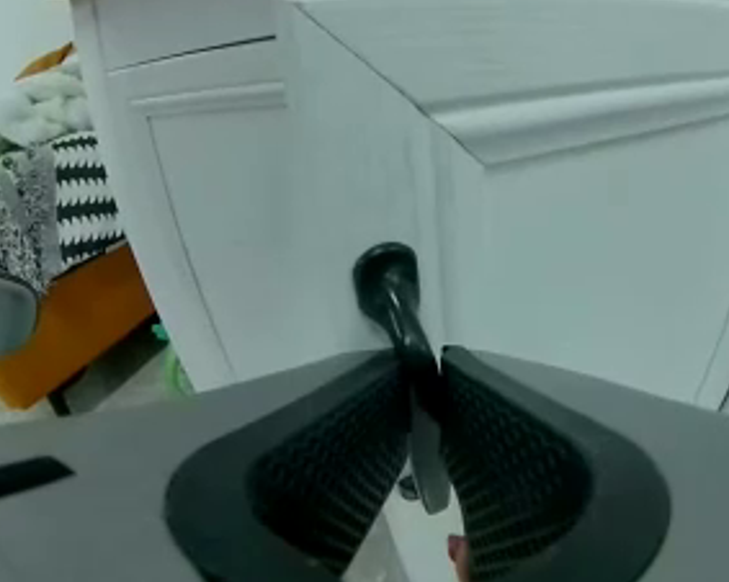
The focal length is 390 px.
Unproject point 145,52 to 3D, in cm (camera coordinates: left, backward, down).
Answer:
(21.0, -29.2, -19.9)

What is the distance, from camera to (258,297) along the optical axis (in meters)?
0.412

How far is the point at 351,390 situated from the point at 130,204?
43.1 centimetres

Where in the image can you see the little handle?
(385, 289)

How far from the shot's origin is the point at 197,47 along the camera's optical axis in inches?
10.52

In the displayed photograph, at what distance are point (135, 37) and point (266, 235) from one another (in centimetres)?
22.3

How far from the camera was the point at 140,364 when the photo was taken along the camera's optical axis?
97.5 centimetres

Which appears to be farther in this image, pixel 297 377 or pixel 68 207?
pixel 68 207

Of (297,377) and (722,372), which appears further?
(722,372)

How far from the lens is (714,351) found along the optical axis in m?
0.251

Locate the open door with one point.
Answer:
(611, 160)

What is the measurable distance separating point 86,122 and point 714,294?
1.032 metres

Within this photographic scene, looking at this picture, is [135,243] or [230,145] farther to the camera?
[135,243]

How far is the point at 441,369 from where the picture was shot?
109mm

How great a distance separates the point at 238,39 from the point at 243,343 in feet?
1.102

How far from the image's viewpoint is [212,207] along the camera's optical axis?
0.365 m

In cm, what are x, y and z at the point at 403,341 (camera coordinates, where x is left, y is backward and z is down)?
(-1.0, -11.1, 1.4)

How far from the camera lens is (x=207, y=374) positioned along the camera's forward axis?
554mm

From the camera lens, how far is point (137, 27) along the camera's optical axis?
27.9 centimetres
